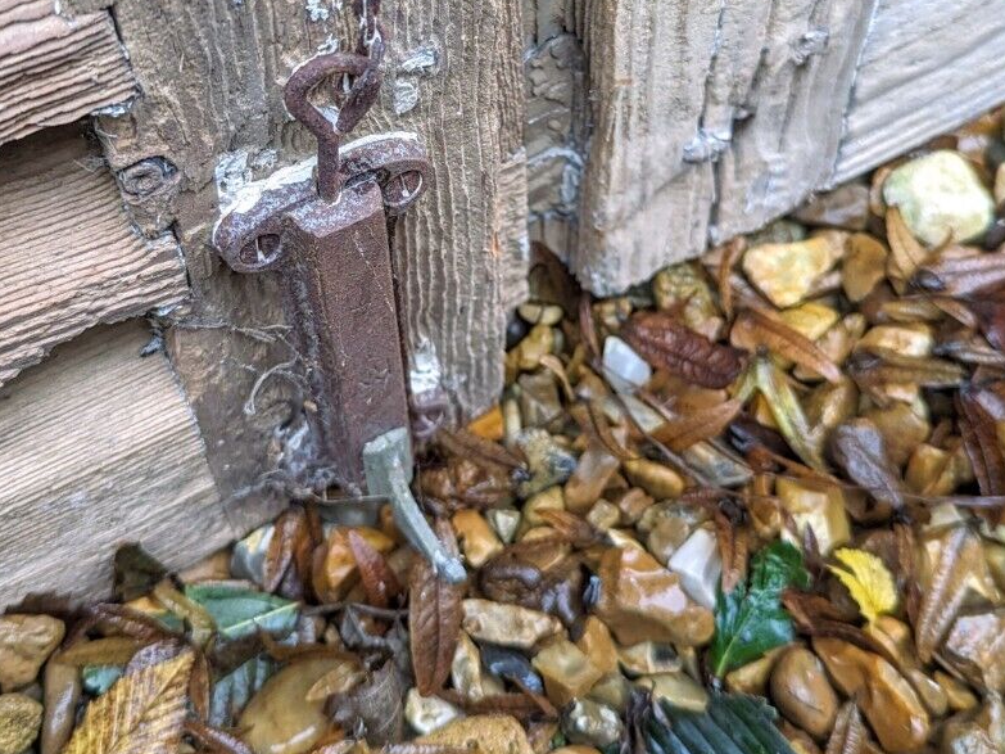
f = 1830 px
Give me the depth of the rusty metal latch. [cm] Leave out the unit.
Answer: 44.2
What's the 3D distance the rusty metal latch located at (343,284) to the yellow leaf located at (121,743)? [cm] Leave out the unit.
Answer: 14.9
How far back from the lens is the yellow leaf located at (121,743)? [cm] Leave out the unit.
Answer: 48.9
